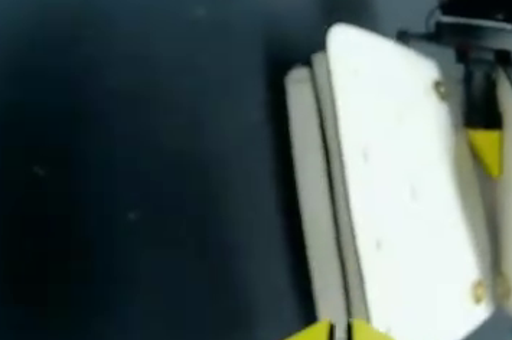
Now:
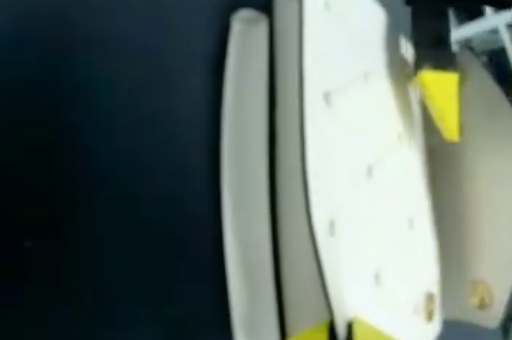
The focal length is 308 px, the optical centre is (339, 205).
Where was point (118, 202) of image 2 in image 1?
[204, 188]
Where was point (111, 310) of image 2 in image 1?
[195, 269]
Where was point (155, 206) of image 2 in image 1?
[230, 192]
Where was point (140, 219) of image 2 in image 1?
[220, 201]
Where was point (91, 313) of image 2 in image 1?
[179, 271]
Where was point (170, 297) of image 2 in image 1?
[241, 260]
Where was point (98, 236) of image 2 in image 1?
[188, 213]
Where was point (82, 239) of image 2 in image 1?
[176, 215]
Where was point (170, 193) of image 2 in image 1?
[242, 183]
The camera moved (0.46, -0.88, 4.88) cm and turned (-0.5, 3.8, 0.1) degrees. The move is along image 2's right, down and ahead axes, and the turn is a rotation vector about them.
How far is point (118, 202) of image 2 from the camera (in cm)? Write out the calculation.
Same point in image 1: (204, 188)
Lens distortion: too large to triangulate
Depth ≈ 9.8 cm
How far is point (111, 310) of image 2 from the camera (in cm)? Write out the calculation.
Same point in image 1: (195, 269)
Lens distortion: too large to triangulate
Depth ≈ 8.9 cm
